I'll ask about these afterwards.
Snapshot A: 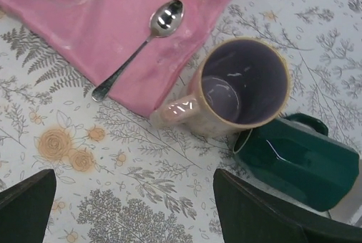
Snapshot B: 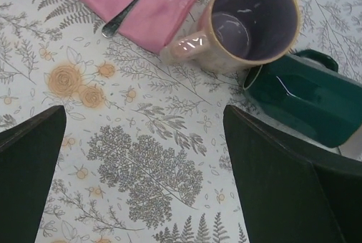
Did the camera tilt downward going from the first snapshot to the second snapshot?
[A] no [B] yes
[B] yes
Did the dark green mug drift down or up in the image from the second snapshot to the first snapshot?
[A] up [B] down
[B] down
